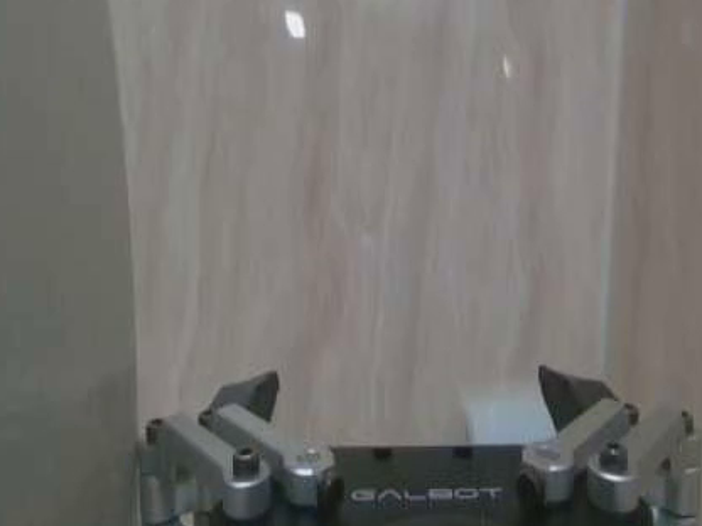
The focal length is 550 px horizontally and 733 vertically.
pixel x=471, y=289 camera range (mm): 426
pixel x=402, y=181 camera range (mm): 424
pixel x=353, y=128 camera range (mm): 421
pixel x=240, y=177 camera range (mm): 414
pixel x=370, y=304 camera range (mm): 417
